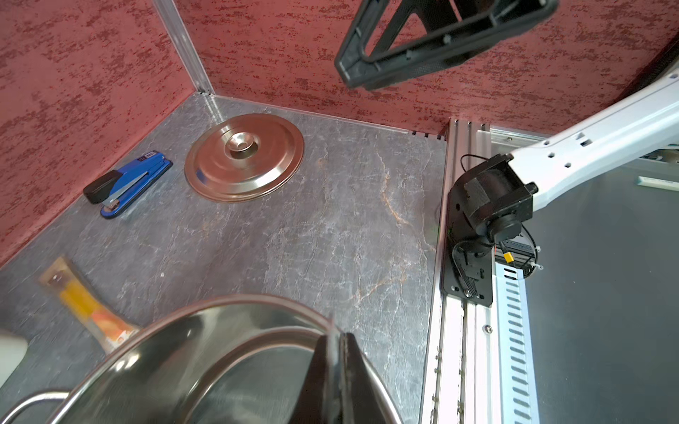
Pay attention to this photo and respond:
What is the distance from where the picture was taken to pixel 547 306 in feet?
1.140

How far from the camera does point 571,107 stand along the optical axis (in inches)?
19.26

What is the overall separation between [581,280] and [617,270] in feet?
0.208

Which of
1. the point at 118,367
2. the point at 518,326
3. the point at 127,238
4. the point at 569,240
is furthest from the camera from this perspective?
the point at 127,238

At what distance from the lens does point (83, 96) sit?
49.0 centimetres

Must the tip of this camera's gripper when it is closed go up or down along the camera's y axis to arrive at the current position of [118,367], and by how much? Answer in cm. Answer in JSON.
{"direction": "down", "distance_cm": 6.5}

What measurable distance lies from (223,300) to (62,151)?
1.846 feet

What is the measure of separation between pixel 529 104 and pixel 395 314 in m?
0.509

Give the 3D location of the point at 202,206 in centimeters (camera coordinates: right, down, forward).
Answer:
(-26.4, -0.7, 46.9)

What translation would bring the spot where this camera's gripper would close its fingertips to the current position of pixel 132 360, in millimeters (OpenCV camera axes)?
(-166, 63, 97)

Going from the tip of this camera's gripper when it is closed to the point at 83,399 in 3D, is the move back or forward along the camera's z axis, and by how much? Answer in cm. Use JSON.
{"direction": "forward", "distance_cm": 7.9}

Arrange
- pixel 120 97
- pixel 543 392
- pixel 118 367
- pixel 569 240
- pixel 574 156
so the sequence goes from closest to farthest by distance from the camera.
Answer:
pixel 118 367, pixel 574 156, pixel 543 392, pixel 569 240, pixel 120 97

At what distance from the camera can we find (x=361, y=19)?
0.105 metres

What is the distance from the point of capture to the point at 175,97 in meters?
0.677

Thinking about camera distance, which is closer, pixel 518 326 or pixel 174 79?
pixel 518 326

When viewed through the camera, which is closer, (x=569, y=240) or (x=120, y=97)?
(x=569, y=240)

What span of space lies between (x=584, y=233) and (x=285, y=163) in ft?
1.839

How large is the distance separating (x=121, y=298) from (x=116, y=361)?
0.256 metres

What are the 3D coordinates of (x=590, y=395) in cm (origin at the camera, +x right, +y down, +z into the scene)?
(31.1, 21.3, 29.2)

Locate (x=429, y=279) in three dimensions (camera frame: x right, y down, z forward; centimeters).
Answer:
(14.7, 10.3, 37.8)

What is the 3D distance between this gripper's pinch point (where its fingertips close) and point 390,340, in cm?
27.6

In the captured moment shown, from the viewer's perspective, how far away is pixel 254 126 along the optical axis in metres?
0.575

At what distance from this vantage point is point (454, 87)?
53.2cm

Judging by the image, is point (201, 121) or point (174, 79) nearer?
point (201, 121)

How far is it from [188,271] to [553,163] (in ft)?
1.717

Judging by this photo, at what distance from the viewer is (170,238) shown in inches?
16.98

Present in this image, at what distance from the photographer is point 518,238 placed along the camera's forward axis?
1.330ft
